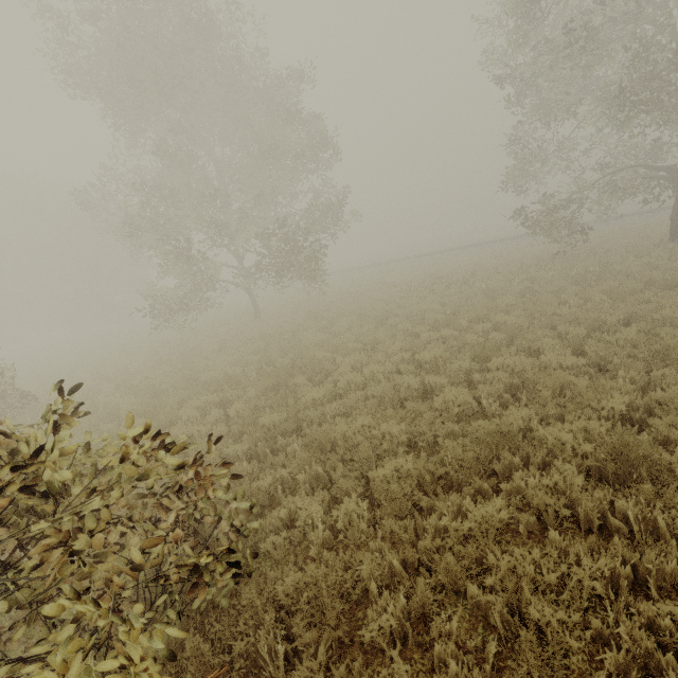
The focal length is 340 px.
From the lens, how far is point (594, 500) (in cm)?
397

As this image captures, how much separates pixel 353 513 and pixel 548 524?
7.69 ft

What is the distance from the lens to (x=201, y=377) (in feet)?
37.3

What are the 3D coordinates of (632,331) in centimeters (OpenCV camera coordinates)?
(652, -18, 752)

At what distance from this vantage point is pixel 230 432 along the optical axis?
329 inches

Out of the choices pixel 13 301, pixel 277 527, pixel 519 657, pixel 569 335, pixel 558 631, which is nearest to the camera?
pixel 519 657

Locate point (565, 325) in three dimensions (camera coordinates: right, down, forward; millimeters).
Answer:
(6260, -367, 9383)

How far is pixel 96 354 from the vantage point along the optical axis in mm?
21922

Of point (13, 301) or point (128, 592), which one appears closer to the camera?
point (128, 592)

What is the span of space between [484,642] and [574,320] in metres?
8.87

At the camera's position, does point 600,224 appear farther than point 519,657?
Yes

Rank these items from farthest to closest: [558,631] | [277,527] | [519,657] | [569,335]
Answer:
[569,335] → [277,527] → [558,631] → [519,657]

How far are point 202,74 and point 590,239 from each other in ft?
83.5

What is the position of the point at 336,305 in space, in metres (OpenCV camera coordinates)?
(-0.15, -1.85, 18.84)

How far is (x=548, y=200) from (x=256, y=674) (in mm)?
21344

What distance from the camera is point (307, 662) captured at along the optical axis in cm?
274

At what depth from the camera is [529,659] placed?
279cm

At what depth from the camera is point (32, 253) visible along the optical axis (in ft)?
104

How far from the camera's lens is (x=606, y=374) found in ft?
22.0

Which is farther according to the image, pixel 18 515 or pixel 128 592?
pixel 128 592

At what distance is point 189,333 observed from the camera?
2156 centimetres
